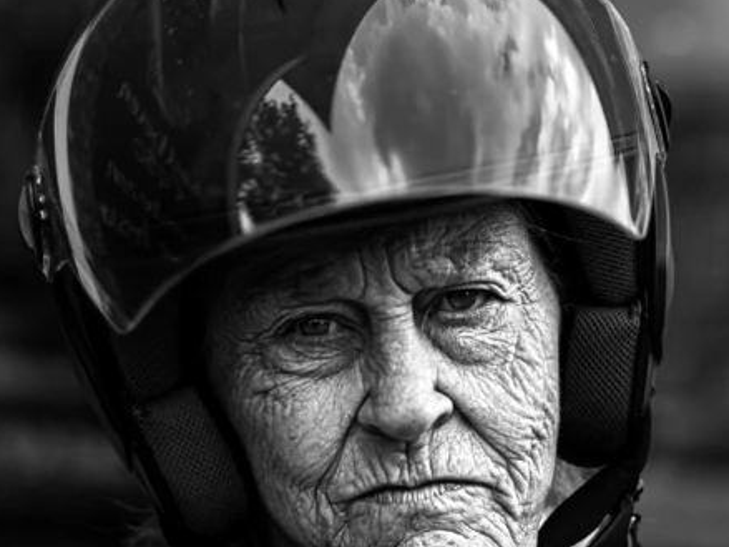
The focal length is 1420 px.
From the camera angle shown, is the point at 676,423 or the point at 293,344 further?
the point at 676,423

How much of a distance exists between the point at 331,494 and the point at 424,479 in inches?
4.1

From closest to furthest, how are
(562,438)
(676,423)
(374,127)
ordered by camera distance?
(374,127)
(562,438)
(676,423)

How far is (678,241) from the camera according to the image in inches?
165

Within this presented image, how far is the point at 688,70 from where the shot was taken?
414cm

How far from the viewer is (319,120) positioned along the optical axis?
130 cm

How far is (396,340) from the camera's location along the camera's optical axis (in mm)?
1362

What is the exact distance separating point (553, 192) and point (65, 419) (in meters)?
2.38

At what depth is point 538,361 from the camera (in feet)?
4.83

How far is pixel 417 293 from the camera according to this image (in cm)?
138

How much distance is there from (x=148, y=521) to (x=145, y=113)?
2.29 ft

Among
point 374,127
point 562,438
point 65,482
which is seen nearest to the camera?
point 374,127

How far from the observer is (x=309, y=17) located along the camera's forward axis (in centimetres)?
135

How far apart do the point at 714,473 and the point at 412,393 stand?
3.21 m

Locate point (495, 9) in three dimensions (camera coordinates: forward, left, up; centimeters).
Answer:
(139, -13, 26)

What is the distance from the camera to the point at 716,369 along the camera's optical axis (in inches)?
169

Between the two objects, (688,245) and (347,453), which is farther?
(688,245)

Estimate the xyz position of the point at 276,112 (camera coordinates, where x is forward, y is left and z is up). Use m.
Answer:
(1.31, 0.08, 0.15)

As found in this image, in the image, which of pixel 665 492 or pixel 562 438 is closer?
pixel 562 438

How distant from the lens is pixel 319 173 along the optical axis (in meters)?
1.28

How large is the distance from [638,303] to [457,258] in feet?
1.04

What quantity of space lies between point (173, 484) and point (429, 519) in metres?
0.31

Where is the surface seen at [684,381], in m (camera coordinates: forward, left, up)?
(4.23, -0.96, -0.32)
